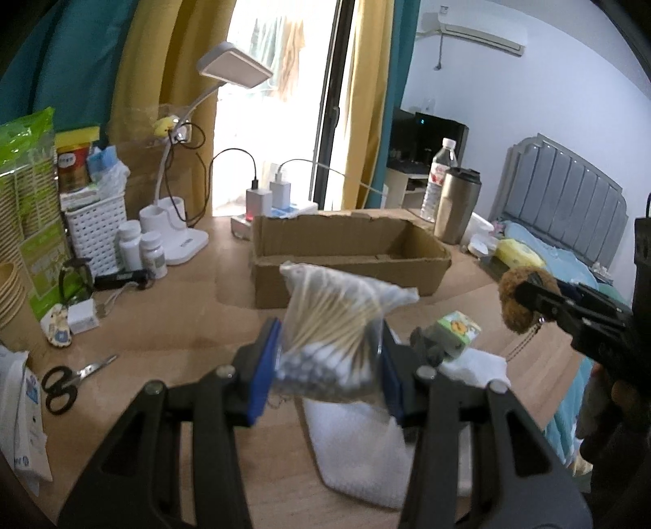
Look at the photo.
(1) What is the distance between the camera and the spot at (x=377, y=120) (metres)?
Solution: Along the camera's viewing axis, the spot at (x=377, y=120) is 1.017 metres out.
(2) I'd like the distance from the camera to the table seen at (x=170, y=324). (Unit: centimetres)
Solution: In this image, the depth of the table seen at (x=170, y=324) is roughly 23.7 centimetres.
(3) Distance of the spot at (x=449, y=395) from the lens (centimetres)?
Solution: The spot at (x=449, y=395) has a depth from the camera of 6.3 centimetres.
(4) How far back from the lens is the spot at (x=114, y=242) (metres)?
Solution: The estimated depth of the spot at (x=114, y=242) from the camera is 0.263 metres.
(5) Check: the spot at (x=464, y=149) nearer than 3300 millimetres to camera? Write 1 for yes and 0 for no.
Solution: 1
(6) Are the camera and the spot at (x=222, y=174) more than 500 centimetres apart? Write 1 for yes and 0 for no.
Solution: 0
